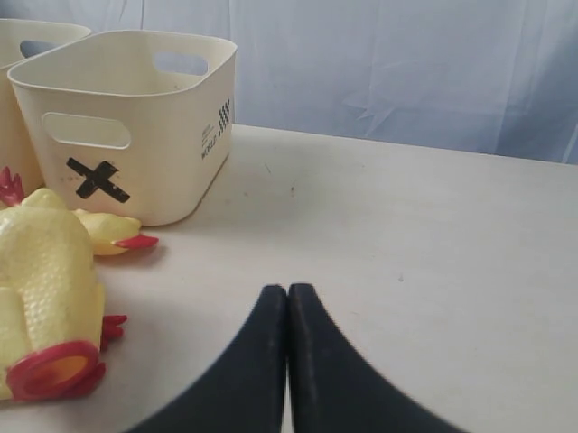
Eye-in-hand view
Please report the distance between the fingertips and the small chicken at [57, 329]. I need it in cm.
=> The gap is 20.0 cm.
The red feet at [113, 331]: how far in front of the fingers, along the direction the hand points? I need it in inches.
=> 7.0 in more.
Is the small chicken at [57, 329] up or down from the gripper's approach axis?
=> You'd move down.
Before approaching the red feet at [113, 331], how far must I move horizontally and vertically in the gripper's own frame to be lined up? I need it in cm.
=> It's 12.6 cm left and 13.7 cm down.
